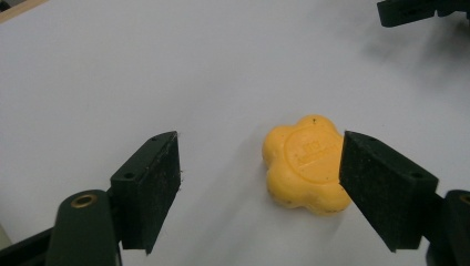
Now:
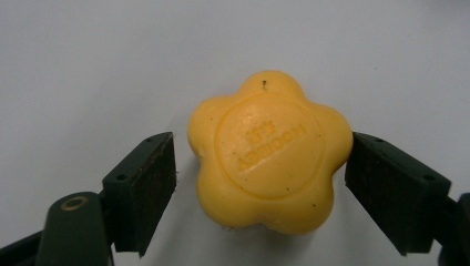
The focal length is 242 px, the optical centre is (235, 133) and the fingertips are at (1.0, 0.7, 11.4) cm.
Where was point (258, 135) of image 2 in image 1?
[310, 148]
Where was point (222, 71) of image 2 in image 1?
[279, 115]
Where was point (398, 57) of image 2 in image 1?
[398, 119]
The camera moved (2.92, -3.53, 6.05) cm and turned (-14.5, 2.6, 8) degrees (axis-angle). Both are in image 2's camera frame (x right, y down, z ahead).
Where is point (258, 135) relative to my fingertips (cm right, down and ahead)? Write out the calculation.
Same point in image 1: (310, 148)
Lens distortion: small
With the camera's turn undone = (310, 148) rotated by (14.5, -2.6, -8) degrees = (297, 77)
Parallax in y = 77 - 135 = -58 px
Pixels from centre = 77 - 133 = -56 px
Depth = (focal length * move down - pixels from centre * move ahead) / parallax = (242 * (-3.53) - (-56) * 6.05) / (-58) = (-854.26 - (-338.8)) / (-58) = -515.46 / (-58) = 8.9 cm
Right of the camera = (x - centre x) * depth / focal length = (258 - 235) * 8.9 / 242 = 0.8 cm
Down from the camera = (y - centre y) * depth / focal length = (135 - 133) * 8.9 / 242 = 0.1 cm
From the fingertips = (right, down, depth) - fingertips = (0.8, 0.1, 8.9) - (1.0, 0.7, 11.4) = (-0.2, -0.6, -2.5) cm
Between the fingers? maybe
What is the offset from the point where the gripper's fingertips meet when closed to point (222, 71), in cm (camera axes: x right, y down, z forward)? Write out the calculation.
Same point in image 1: (279, 115)
Lens distortion: small
With the camera's turn undone = (279, 115) rotated by (14.5, -2.6, -8) degrees = (262, 46)
Parallax in x = 262 - 222 = 40 px
Pixels from centre = 262 - 235 = 27 px
Depth = (focal length * move right - pixels from centre * move ahead) / parallax = (242 * 2.92 - 27 * 6.05) / 40 = (706.64 - 163.35) / 40 = 543.29 / 40 = 13.6 cm
Right of the camera = (x - centre x) * depth / focal length = (222 - 235) * 13.6 / 242 = -0.7 cm
Down from the camera = (y - centre y) * depth / focal length = (71 - 133) * 13.6 / 242 = -3.5 cm
From the fingertips = (right, down, depth) - fingertips = (-0.7, -3.5, 13.6) - (1.0, 0.7, 11.4) = (-1.7, -4.2, 2.2) cm
Between the fingers? no
